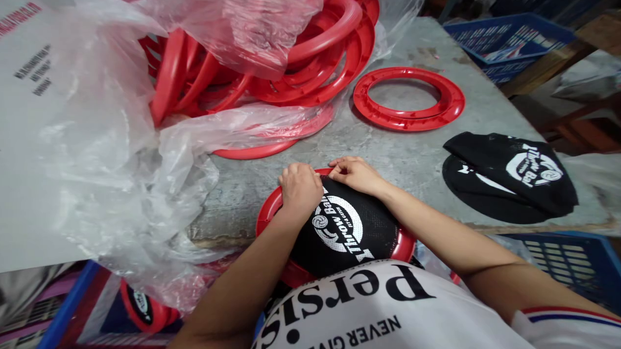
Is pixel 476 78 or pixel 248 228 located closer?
pixel 248 228

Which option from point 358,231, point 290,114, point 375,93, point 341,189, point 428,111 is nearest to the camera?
point 358,231

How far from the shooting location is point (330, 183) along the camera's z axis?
326mm

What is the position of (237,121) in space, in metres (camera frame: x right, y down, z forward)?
(-0.143, -0.139, 0.320)

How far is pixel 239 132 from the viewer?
0.358 meters

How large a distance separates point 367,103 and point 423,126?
0.169 m

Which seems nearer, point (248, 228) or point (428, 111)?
point (248, 228)

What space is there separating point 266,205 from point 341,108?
15.99 inches

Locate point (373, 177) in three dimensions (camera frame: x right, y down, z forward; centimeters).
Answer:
(11.1, 0.7, 26.2)

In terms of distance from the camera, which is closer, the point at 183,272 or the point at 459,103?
the point at 183,272

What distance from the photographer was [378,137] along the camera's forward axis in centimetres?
39.5

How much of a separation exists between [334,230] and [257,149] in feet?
0.977

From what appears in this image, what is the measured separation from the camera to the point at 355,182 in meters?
0.270

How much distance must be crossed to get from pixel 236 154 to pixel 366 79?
1.538 feet

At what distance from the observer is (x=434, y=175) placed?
1.090 ft

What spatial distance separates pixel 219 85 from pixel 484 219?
0.855 metres

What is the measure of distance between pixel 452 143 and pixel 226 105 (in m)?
0.570

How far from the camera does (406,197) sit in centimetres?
24.2

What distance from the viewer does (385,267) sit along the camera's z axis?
0.199 meters

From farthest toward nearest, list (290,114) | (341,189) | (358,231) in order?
1. (290,114)
2. (341,189)
3. (358,231)

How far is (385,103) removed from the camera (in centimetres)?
44.8

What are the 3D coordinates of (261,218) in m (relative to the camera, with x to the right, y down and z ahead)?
(-0.098, 0.118, 0.321)

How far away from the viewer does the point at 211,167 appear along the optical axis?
1.295 ft
